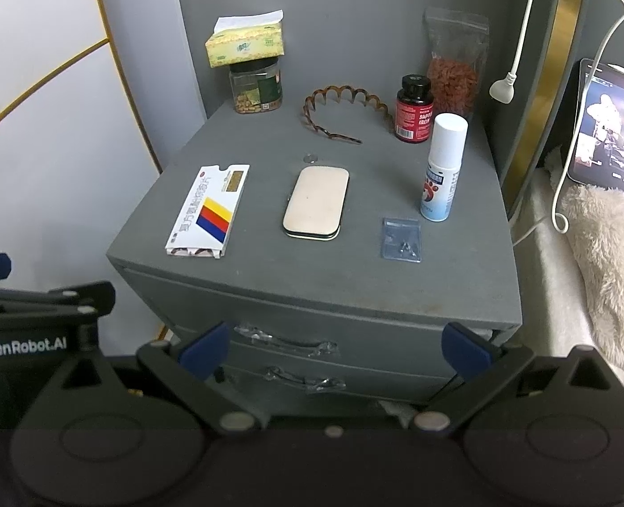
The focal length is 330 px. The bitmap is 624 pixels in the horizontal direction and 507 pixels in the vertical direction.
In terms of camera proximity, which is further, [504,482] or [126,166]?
[126,166]

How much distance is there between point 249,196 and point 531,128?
379 mm

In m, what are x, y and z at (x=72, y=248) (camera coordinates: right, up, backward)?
(-0.378, 0.007, -0.429)

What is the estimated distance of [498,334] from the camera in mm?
304

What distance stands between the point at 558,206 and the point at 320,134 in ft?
1.20

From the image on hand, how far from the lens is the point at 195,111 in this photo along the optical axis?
63.1 centimetres

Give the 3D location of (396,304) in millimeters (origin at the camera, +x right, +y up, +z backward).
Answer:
(81, -50, -313)

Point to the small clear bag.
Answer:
[400, 239]

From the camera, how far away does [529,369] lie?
0.07 metres

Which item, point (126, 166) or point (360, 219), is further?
point (126, 166)

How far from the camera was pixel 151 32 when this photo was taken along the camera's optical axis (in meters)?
0.49

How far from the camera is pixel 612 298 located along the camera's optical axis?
10.23 inches

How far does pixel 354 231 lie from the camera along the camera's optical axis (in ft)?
1.22

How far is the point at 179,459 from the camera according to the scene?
0.147 ft

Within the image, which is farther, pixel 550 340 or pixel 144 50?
pixel 144 50

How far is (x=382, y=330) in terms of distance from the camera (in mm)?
339

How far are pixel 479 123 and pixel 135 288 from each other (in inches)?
23.61

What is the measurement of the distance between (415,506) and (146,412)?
0.170 ft
